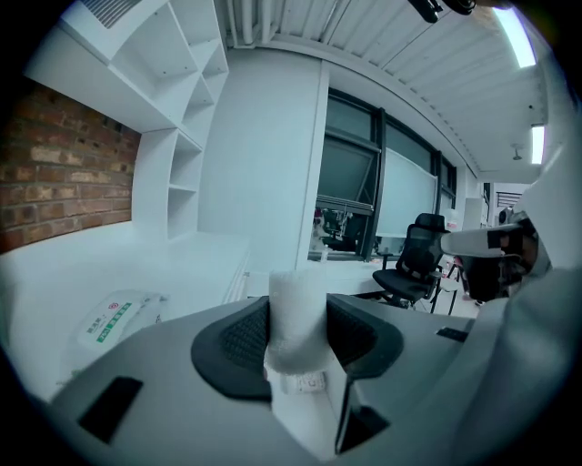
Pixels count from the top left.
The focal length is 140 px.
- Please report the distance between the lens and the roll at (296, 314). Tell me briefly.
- The camera is 80 mm from the roll at (296, 314).
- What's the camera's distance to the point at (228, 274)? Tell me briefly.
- The camera is 353 mm from the point at (228, 274).
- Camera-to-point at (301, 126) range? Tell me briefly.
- Maybe 1000 mm.
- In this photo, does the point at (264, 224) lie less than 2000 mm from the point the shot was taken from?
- Yes.
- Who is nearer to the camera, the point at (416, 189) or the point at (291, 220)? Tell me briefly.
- The point at (291, 220) is closer to the camera.
